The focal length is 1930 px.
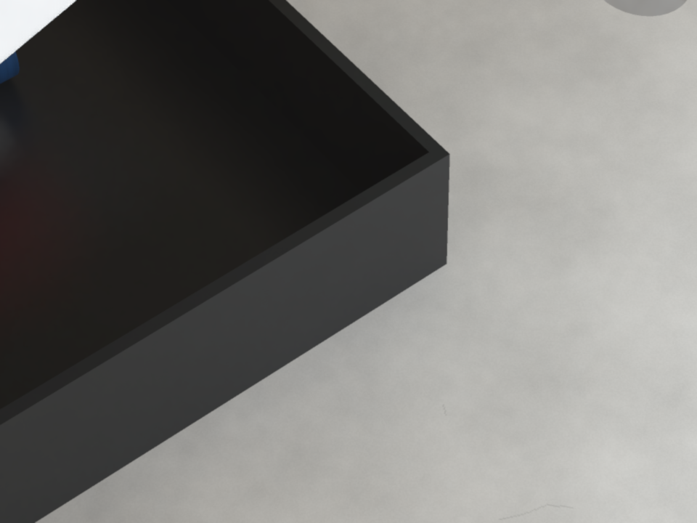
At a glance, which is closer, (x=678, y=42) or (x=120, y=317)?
(x=120, y=317)

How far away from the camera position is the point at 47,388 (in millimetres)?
741

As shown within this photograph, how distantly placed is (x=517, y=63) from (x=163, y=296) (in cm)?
21.7

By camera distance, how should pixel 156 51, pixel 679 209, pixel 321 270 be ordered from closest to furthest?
pixel 321 270, pixel 679 209, pixel 156 51

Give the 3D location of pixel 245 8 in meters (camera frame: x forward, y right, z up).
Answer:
(0.895, -0.048, 0.117)

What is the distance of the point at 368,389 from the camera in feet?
2.715

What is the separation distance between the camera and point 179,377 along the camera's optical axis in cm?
78.9

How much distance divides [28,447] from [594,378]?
24.3 cm

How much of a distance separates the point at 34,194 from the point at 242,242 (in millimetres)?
102

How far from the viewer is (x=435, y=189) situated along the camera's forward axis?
821mm

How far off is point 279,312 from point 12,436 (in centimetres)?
12.8

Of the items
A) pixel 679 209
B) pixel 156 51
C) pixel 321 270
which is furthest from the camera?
pixel 156 51

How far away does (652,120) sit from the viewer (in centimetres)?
91.8

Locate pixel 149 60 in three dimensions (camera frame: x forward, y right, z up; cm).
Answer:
(94.6, -9.7, 9.8)

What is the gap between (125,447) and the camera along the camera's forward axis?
79.8 centimetres

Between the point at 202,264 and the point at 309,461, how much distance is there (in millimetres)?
114

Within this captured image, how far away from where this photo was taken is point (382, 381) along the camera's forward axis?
0.830 m

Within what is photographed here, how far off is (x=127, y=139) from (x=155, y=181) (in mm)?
30

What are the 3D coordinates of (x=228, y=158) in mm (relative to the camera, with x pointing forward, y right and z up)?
(906, -56, 48)

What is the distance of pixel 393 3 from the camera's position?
3.184ft

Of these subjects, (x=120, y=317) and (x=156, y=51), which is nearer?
(x=120, y=317)

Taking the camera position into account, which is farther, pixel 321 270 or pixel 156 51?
pixel 156 51

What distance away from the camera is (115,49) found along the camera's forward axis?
95.1 centimetres
